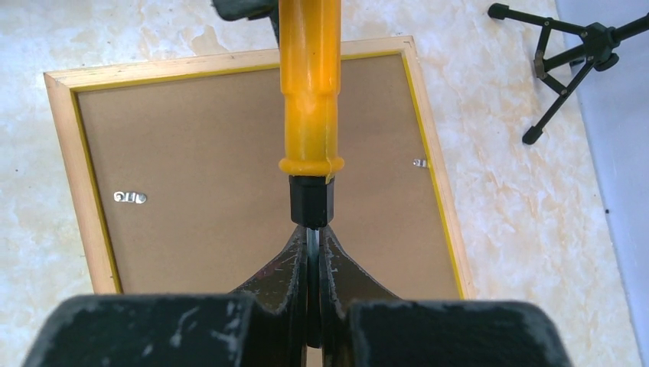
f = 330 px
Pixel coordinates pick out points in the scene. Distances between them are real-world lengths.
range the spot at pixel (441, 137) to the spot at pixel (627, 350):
38.3 cm.
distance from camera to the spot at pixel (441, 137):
37.6 cm.
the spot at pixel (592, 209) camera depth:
43.4 cm.
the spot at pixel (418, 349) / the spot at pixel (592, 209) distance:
53.2 cm.
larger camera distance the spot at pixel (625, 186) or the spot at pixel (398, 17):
The spot at pixel (625, 186).
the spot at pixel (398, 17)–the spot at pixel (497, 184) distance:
22.6 cm.
